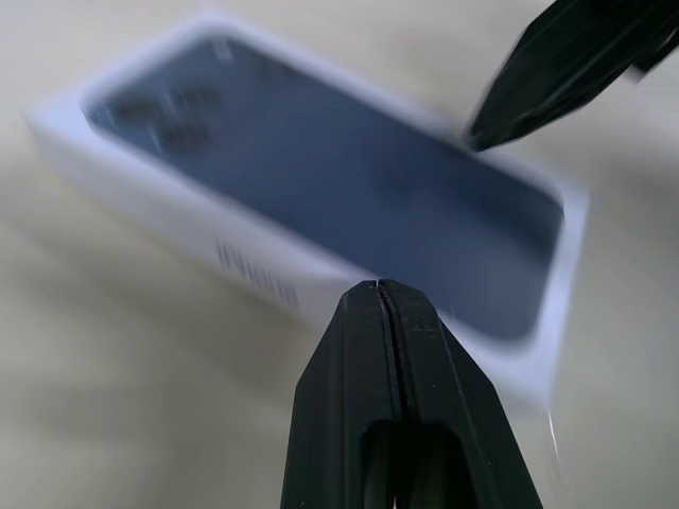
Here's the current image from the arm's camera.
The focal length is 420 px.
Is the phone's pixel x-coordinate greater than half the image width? no
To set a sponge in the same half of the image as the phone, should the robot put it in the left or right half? left
